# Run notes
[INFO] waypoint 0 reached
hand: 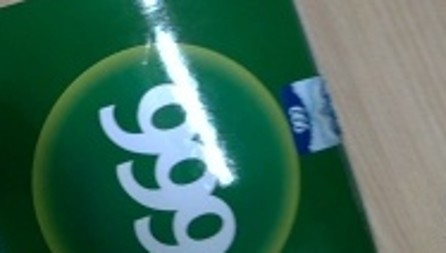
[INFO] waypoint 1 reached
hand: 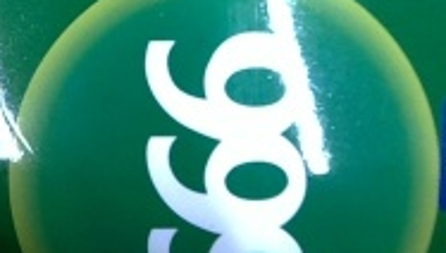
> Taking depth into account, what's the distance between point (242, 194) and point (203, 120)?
Measured point to point, point (242, 194) and point (203, 120) are 0.4 inches apart.
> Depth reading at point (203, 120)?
Point (203, 120) is at a depth of 2.7 inches.
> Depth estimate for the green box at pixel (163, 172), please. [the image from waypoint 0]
The camera sees the green box at pixel (163, 172) at a depth of 4.2 inches.
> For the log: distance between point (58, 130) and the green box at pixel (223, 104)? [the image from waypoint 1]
Point (58, 130) and the green box at pixel (223, 104) sit about 0.9 inches from each other.
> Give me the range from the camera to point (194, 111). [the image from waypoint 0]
The camera is separated from point (194, 111) by 4.2 inches.
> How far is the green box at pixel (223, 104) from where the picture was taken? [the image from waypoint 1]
The camera is separated from the green box at pixel (223, 104) by 2.7 inches.
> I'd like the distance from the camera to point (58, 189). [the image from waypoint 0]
Seen from the camera, point (58, 189) lies at a depth of 4.0 inches.
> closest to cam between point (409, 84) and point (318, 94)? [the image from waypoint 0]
Looking at point (409, 84) and point (318, 94), the camera sits closer to point (318, 94).
